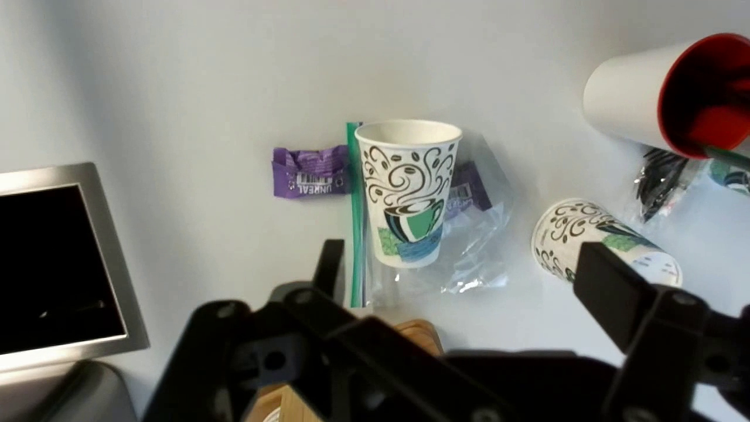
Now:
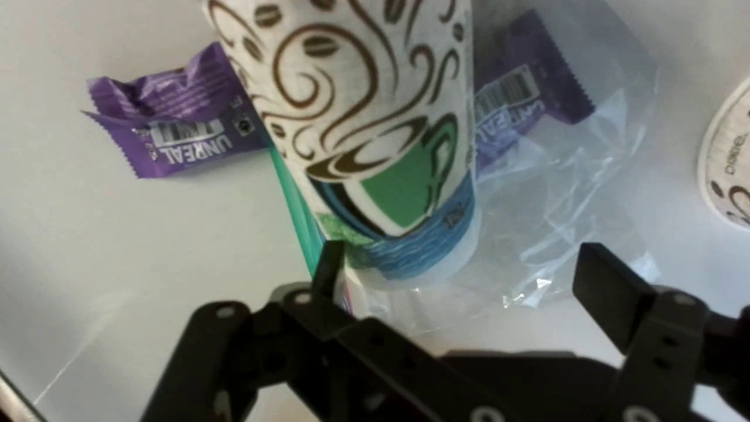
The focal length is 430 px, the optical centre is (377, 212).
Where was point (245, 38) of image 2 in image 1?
[383, 161]
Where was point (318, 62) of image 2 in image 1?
[407, 174]
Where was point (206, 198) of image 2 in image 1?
[304, 212]
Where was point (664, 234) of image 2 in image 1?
[515, 269]
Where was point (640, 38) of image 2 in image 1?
[513, 181]
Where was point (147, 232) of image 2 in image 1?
[265, 224]
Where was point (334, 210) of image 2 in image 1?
[390, 227]
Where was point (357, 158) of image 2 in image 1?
[408, 208]
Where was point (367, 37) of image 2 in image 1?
[425, 171]
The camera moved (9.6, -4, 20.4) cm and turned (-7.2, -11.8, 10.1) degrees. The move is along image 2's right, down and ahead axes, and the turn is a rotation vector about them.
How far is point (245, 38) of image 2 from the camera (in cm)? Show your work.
Same point in image 1: (383, 161)
Lens distortion: small
Corrected for the turn = (383, 161) rotated by (7.2, 11.8, -10.1) degrees = (459, 95)
Shift in x = 459 - 245 = 214 px
Pixels from centre = 459 - 377 = 82 px
Depth = (focal length × move right - pixels from centre × move ahead) / shift = (430 × 9.6 - 82 × 20.4) / 214 = (4128 - 1672.8) / 214 = 2455.2 / 214 = 11.5 cm
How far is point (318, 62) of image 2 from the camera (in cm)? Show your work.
Same point in image 1: (407, 174)
Lens distortion: small
Corrected for the turn = (407, 174) rotated by (7.2, 11.8, -10.1) degrees = (487, 103)
Shift in x = 487 - 318 = 169 px
Pixels from centre = 487 - 377 = 110 px
Depth = (focal length × move right - pixels from centre × move ahead) / shift = (430 × 9.6 - 110 × 20.4) / 169 = (4128 - 2244) / 169 = 1884 / 169 = 11.1 cm
